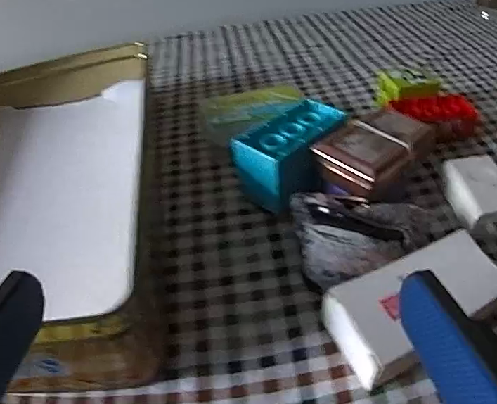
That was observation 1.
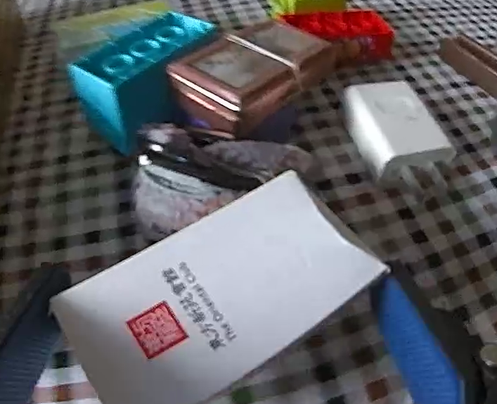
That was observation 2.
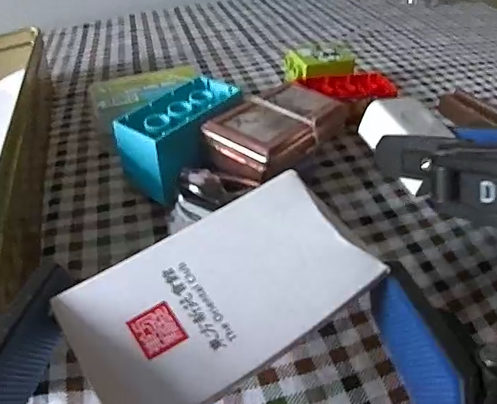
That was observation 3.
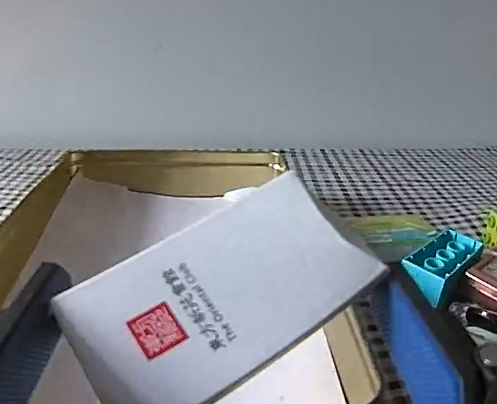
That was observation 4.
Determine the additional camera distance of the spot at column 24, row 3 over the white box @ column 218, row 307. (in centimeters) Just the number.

36.4

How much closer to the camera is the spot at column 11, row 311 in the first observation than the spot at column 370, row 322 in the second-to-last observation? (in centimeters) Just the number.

7.8

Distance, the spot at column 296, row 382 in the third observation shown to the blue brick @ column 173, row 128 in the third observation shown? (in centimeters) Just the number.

12.2

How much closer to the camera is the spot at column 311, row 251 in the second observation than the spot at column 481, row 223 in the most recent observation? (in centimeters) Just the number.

26.7

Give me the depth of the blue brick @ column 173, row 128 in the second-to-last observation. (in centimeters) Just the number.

19.4

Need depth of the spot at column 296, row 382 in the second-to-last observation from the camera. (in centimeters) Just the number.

14.3

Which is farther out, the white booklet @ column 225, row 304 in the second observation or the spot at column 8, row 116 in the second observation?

spot at column 8, row 116 in the second observation

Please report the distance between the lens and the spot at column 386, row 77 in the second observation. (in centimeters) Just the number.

23.3

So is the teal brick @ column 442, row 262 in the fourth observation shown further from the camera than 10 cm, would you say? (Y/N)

Y.

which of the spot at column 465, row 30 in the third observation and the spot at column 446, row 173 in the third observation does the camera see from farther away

spot at column 465, row 30 in the third observation

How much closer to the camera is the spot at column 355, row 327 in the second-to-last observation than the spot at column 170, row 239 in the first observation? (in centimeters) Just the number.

7.7

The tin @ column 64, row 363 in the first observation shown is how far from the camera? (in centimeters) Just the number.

15.1

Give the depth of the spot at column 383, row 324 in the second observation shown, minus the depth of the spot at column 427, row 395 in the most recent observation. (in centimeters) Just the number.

2.5

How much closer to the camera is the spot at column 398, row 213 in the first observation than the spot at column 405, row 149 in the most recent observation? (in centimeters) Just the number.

38.8

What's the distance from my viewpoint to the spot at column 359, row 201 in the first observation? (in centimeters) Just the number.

21.3

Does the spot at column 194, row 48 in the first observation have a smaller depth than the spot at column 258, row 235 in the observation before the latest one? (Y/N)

N.

